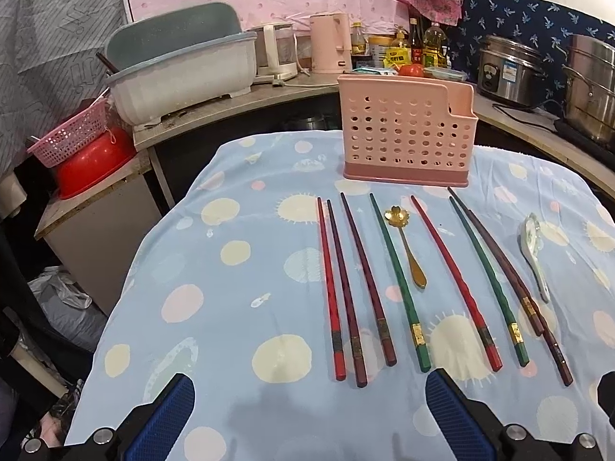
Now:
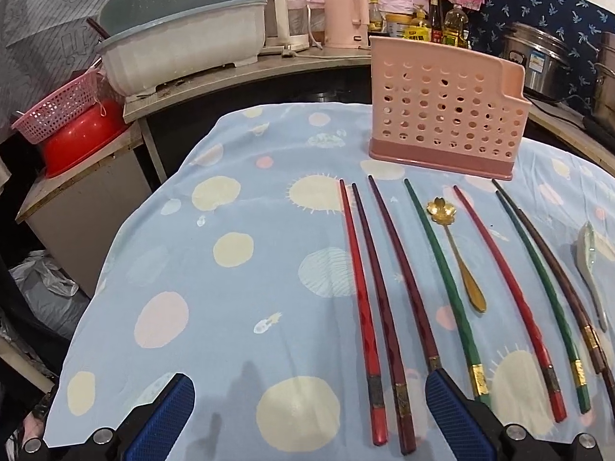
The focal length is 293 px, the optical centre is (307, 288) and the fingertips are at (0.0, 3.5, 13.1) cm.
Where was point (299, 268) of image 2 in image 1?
[284, 263]
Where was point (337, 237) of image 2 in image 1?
[313, 241]
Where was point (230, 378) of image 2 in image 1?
[233, 339]
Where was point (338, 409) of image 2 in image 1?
[310, 355]
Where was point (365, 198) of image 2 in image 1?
[336, 210]
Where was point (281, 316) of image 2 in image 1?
[270, 295]
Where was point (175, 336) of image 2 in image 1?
[193, 313]
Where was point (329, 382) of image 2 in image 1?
[304, 338]
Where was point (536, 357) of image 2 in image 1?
[472, 320]
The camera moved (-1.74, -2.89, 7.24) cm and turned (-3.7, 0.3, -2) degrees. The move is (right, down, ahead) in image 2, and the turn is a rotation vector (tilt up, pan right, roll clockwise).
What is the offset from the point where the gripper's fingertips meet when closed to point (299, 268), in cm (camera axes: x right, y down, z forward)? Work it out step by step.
In image 1: (284, 263)
Lens distortion: small
Without the rotation = (284, 263) rotated by (3.7, -0.3, 2) degrees = (283, 243)
Disparity in y = 243 - 268 = -25 px
Pixels from centre = 243 - 288 = -45 px
Depth = (focal length × move down - pixels from centre × move ahead) / disparity = (293 × (-2.89) - (-45) × 7.24) / (-25) = (-846.77 - (-325.8)) / (-25) = -520.97 / (-25) = 20.8 cm
Right of the camera = (x - centre x) × depth / focal length = (299 - 307) × 20.8 / 293 = -0.6 cm
Down from the camera = (y - centre y) × depth / focal length = (268 - 288) × 20.8 / 293 = -1.4 cm
Offset = (right, down, depth) - fingertips = (-0.6, -1.4, 20.8) - (0.0, 3.5, 13.1) = (-0.6, -4.9, 7.7) cm
If I closed now, would that point be between the fingertips? no
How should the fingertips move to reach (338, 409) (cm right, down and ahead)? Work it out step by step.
In image 1: (310, 355)
Lens distortion: too large to triangulate
Depth ≈ 14.9 cm
Right of the camera ≈ 1.7 cm
Down from the camera ≈ 6.5 cm
Offset = (right, down, depth) - fingertips = (1.7, 6.5, 14.9) - (0.0, 3.5, 13.1) = (1.7, 3.0, 1.8) cm
If I closed now, would that point be between the fingertips? no
